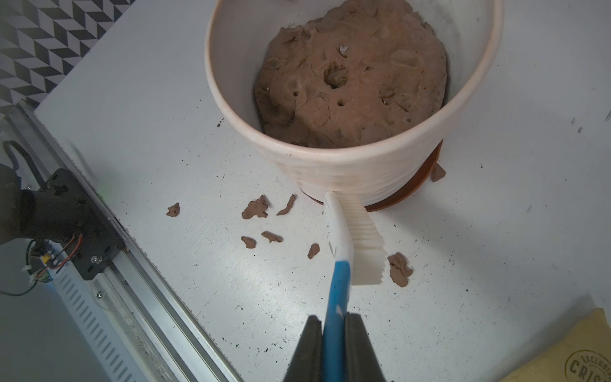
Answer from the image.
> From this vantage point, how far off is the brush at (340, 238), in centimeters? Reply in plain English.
The distance between the lens and the brush at (340, 238) is 11.5 centimetres.
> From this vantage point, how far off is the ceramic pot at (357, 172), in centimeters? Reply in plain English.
The distance between the lens and the ceramic pot at (357, 172) is 13.6 centimetres.
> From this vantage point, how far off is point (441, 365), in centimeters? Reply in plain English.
The distance between the lens and point (441, 365) is 23.6 centimetres.
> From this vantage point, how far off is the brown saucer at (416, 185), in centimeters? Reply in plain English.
The distance between the lens and the brown saucer at (416, 185) is 25.8 centimetres.
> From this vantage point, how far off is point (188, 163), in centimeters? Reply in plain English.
The distance between the lens and point (188, 163) is 33.3 centimetres.
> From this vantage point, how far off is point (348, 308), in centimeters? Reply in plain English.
The distance between the lens and point (348, 308) is 26.0 centimetres.
